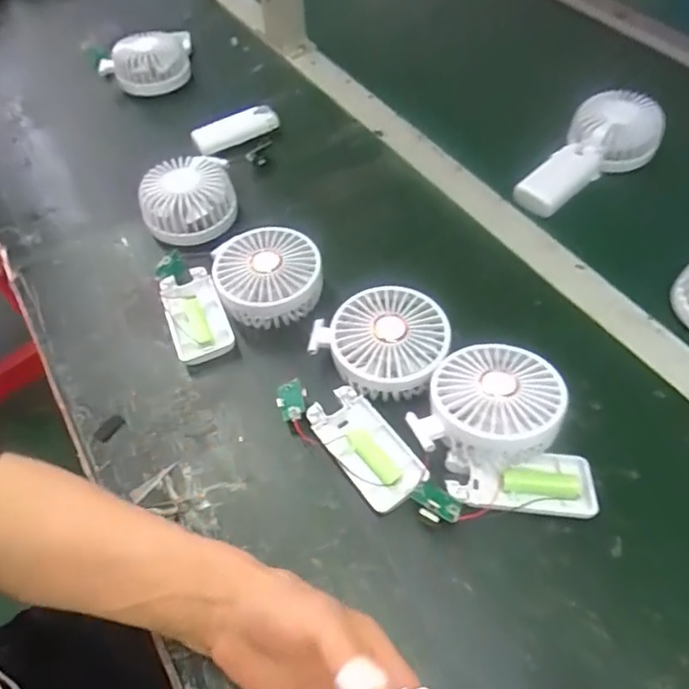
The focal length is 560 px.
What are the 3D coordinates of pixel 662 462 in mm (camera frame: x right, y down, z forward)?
(223, 83, 387)

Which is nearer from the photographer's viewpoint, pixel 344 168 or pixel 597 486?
pixel 597 486

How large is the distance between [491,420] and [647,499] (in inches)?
4.79

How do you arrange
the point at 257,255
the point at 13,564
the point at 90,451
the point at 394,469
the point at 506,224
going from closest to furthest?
the point at 13,564 < the point at 394,469 < the point at 90,451 < the point at 257,255 < the point at 506,224

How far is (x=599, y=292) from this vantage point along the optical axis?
0.48 metres

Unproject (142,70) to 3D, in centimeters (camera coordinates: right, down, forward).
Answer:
(-24.6, -33.4, 68.8)

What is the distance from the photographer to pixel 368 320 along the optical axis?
415 mm

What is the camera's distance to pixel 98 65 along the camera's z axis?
70.5 cm

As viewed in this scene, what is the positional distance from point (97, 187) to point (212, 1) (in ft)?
1.59

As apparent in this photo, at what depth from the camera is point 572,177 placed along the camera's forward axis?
1.879 ft

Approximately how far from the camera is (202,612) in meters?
0.28

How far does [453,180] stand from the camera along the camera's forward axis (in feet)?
1.87

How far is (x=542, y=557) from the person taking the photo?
353 millimetres

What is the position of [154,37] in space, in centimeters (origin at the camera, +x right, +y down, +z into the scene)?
(-23.2, -37.5, 69.0)

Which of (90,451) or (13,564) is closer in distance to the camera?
(13,564)

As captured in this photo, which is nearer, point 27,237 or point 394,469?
point 394,469

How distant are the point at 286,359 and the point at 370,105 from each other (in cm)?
37.1

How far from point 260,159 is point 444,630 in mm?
480

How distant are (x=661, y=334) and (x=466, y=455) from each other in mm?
207

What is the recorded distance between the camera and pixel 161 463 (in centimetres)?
40.3

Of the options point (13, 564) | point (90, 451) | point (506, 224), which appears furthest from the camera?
point (506, 224)

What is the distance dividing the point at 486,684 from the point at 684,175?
1.760 ft

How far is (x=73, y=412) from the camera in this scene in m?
0.43
